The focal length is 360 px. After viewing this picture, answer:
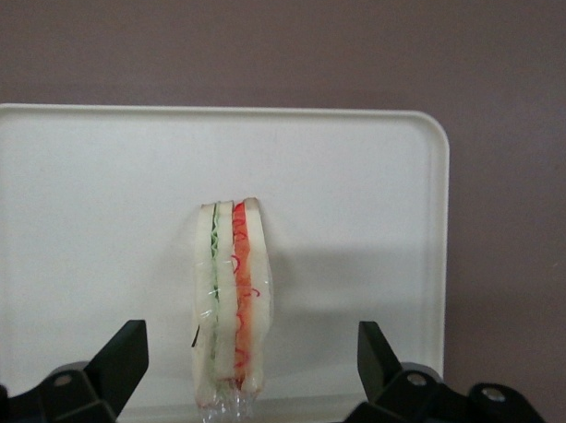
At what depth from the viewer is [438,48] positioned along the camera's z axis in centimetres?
30.5

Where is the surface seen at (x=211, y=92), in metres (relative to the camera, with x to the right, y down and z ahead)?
(-0.057, -0.095, 0.287)

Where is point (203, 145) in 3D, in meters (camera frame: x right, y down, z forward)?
(-0.064, -0.053, 0.288)

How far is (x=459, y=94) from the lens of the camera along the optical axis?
30.9cm

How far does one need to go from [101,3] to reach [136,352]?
0.268m

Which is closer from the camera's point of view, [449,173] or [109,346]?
[109,346]

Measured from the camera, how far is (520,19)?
0.312 m

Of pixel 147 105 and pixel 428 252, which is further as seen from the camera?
pixel 428 252

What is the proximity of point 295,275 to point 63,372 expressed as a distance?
210 millimetres

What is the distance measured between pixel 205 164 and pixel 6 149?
5.88 inches

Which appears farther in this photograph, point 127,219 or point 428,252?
point 428,252

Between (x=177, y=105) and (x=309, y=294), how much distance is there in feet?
0.621

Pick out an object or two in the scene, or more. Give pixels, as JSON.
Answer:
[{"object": "small clear-wrapped triangular sandwich", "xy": [233, 304]}]

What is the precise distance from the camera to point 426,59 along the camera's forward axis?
0.304 meters

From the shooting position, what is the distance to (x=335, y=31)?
11.59 inches

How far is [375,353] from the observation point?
0.120 metres

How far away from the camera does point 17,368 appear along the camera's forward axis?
28.2 cm

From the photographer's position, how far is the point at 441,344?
317mm
